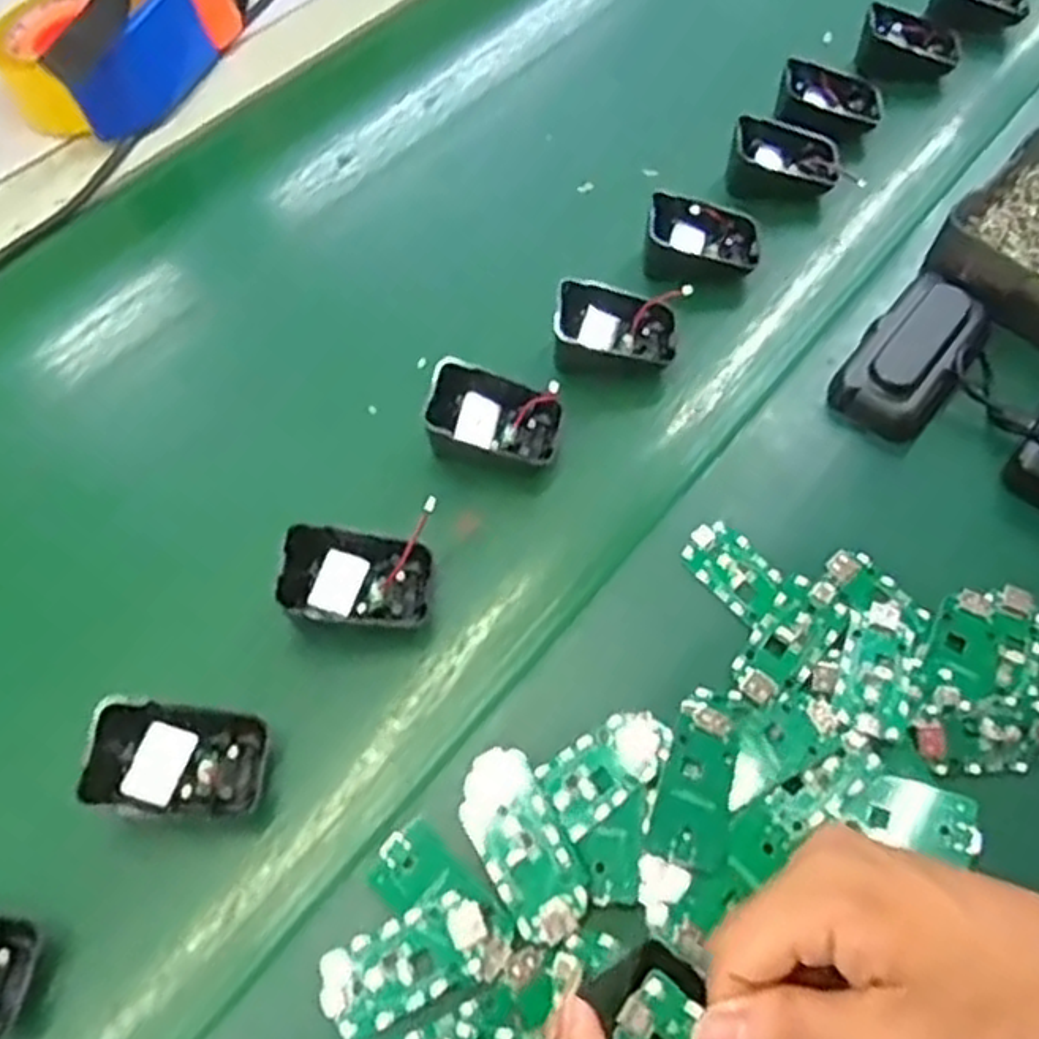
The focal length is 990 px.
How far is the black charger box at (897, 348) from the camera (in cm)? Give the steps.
Edge pixels: (961, 289), (859, 428)
True size ≈ 9.5 cm
Apparent size = sqrt((961 - 859)^2 + (428 - 289)^2) = 172 px
Distance from the camera = focal length * true size / apparent size = 990 * 9.5 / 172 = 54.7 cm
